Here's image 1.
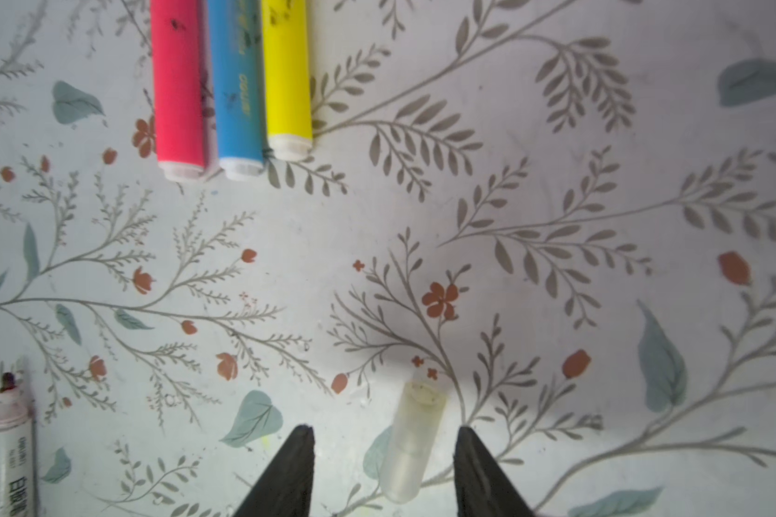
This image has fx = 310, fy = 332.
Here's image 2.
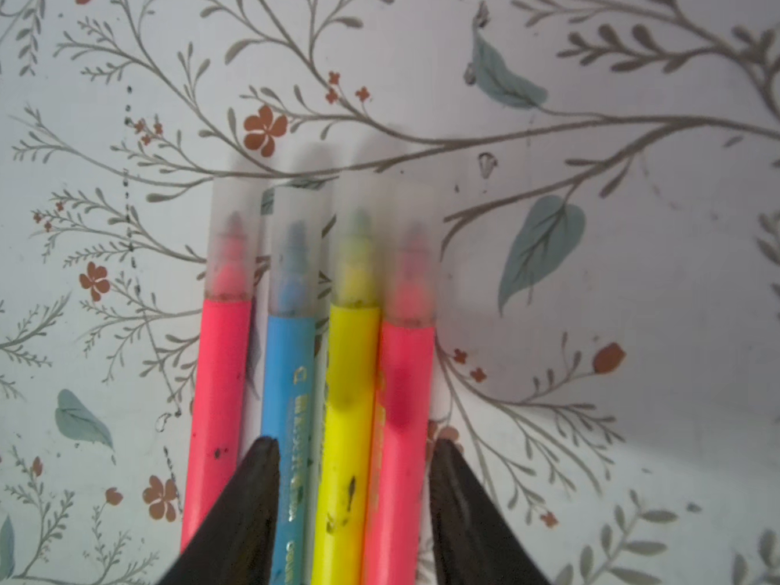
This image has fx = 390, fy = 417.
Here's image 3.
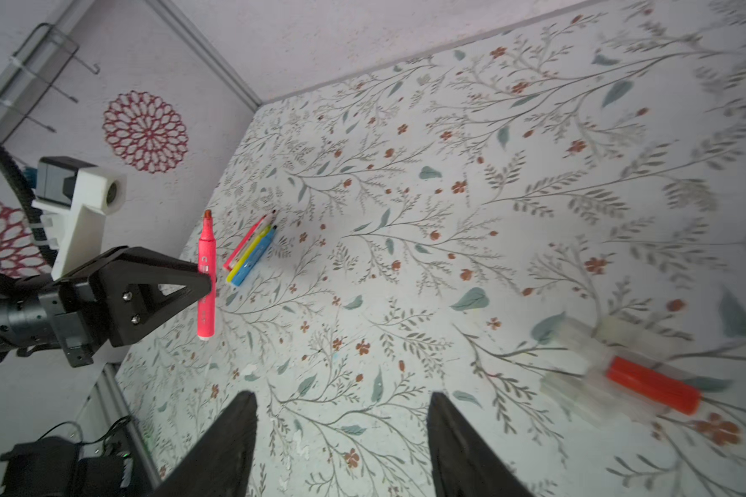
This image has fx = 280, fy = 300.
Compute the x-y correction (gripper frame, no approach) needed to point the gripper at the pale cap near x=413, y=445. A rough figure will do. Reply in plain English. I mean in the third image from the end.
The sideways and vertical offset from the gripper's axis to the pale cap near x=413, y=445 is 1 cm right and 2 cm down.
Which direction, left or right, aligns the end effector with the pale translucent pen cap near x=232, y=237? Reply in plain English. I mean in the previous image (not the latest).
To bring the tool in line with the pale translucent pen cap near x=232, y=237, nudge it left.
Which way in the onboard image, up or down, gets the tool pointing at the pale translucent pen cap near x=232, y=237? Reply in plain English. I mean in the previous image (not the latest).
Seen from the hand camera, aiming at the pale translucent pen cap near x=232, y=237 calls for a shift up.
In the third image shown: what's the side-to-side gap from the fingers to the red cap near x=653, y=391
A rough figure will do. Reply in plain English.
To line the gripper up with the red cap near x=653, y=391, it needs to move 19 cm right.
